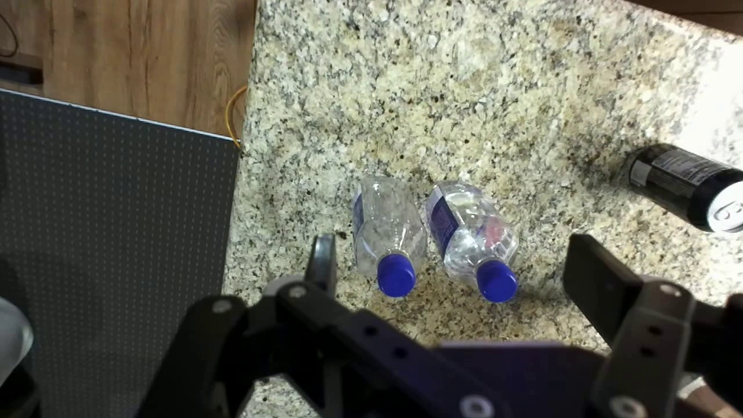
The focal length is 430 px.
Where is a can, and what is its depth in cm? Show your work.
Location: (681, 183)
Endpoints: (677, 215), (699, 155)
Size in the image = √((699 - 677)² + (215 - 155)²) = 64 px
True size ≈ 6.4 cm
Depth = focal length × true size / size in the image = 430 × 6.4 / 64 = 43.0 cm
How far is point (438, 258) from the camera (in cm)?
53.8
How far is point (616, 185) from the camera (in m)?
0.510
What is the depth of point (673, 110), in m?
0.477
